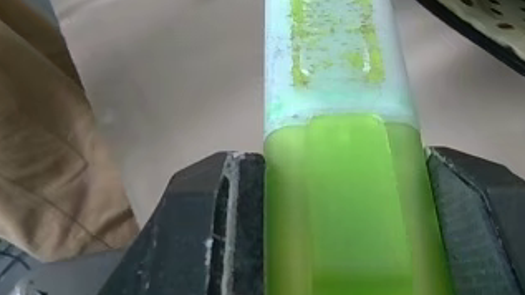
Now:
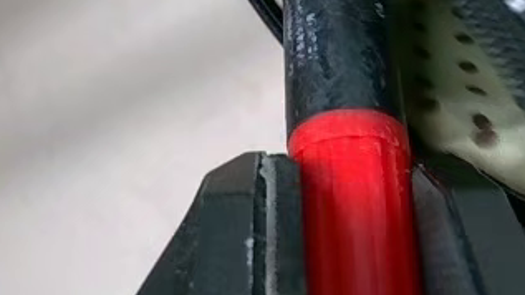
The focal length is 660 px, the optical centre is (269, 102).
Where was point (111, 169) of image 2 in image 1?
hidden
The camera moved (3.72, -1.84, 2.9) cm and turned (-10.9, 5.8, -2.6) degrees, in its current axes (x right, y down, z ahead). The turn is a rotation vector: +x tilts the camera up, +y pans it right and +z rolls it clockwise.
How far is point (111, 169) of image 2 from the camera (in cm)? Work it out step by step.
Match in image 1: hidden, so can't triangulate
Depth ~ 20.7 cm
